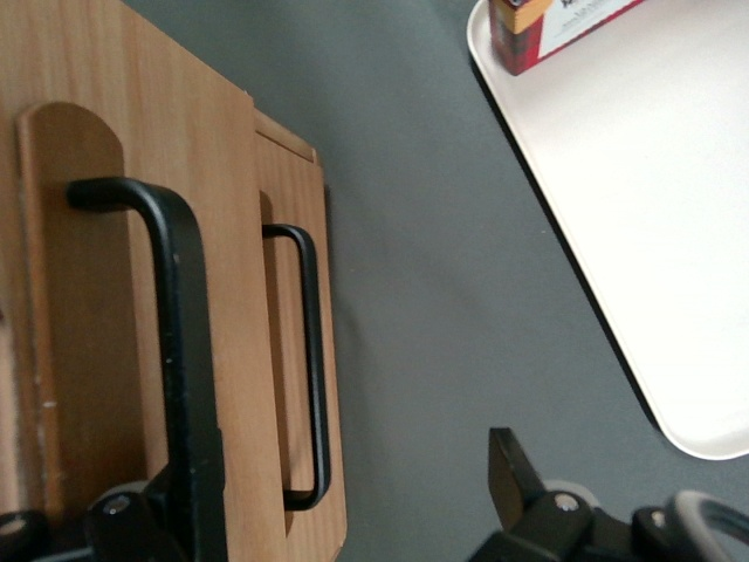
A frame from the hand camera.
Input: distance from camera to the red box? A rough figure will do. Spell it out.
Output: two hundred eighty-four millimetres
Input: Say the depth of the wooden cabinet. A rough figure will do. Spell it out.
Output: one hundred ninety-four millimetres
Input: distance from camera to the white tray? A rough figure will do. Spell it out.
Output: three hundred twenty-eight millimetres
